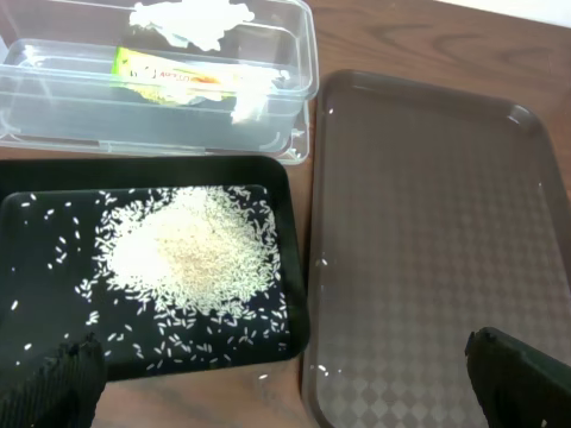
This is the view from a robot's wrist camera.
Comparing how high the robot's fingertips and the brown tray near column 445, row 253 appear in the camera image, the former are lower.
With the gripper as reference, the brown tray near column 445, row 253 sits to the right.
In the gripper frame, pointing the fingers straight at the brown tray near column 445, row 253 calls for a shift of 6.6 in to the right and 5.5 in down.
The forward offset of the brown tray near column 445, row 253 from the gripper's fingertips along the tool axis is 10.6 in.
